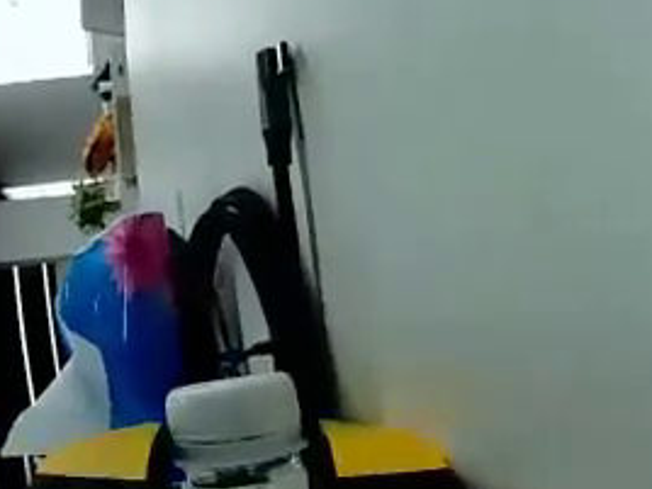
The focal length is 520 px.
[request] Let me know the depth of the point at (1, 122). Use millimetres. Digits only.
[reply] 4465
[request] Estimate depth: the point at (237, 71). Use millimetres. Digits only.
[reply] 182
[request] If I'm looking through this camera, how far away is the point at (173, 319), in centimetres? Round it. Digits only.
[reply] 23
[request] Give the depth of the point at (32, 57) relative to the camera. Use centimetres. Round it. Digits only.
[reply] 357
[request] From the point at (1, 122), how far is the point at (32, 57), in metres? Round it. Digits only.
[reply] 1.33
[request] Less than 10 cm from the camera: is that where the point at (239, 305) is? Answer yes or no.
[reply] No.
